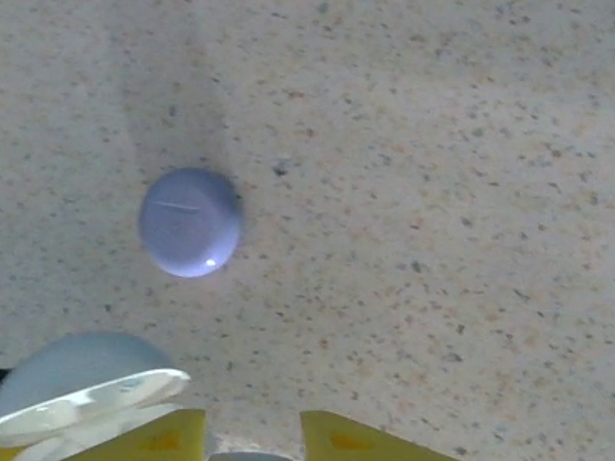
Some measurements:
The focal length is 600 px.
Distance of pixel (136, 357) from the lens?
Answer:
around 5.1in
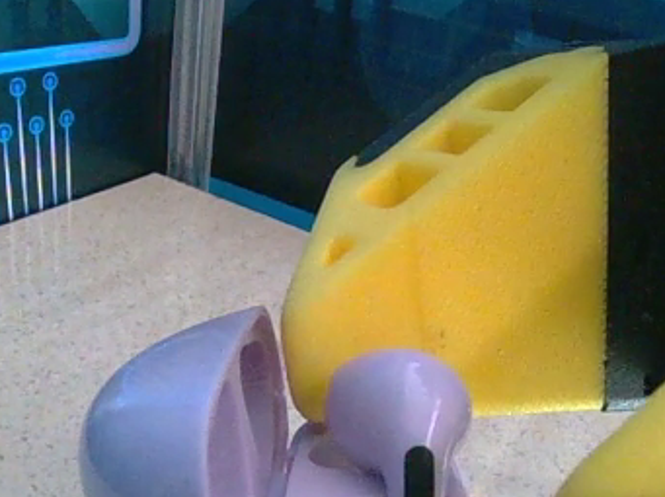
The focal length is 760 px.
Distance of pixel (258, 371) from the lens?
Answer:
around 3.4in
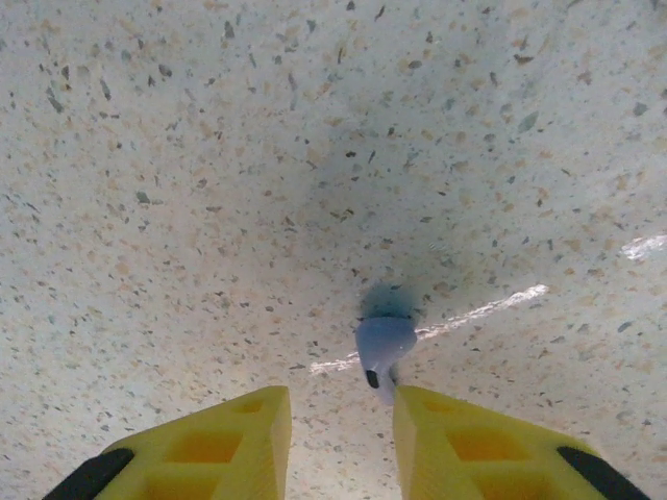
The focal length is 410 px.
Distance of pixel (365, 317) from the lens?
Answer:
around 4.6in
